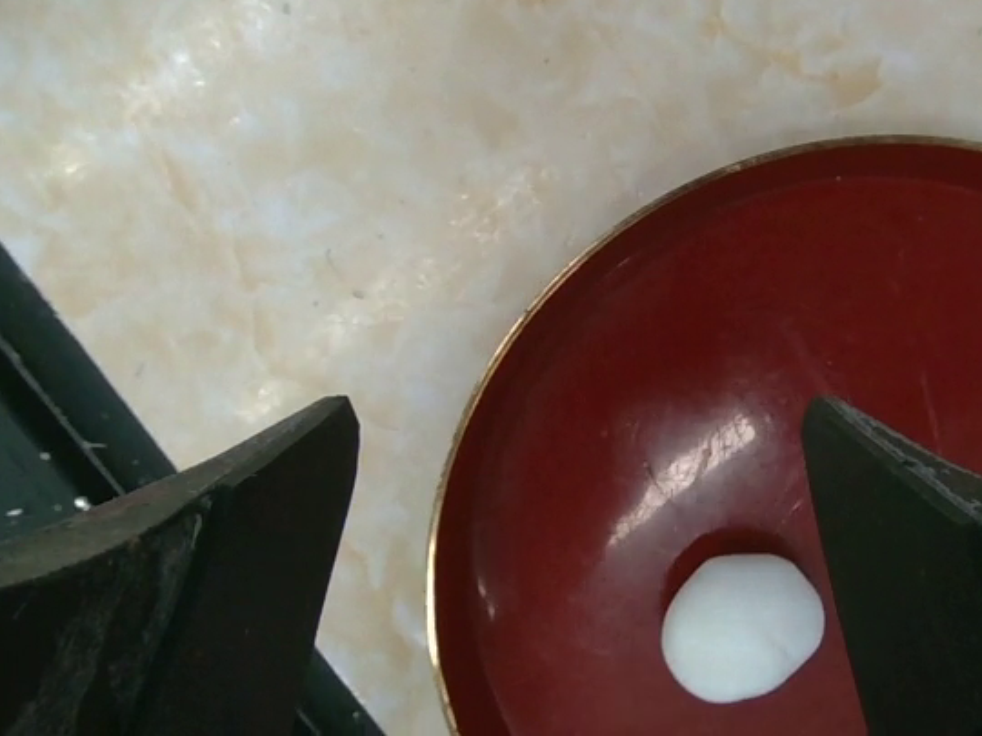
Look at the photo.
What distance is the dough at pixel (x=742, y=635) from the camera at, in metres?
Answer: Roughly 0.259 metres.
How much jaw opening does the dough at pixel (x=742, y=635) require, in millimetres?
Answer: My estimate is 55 millimetres.
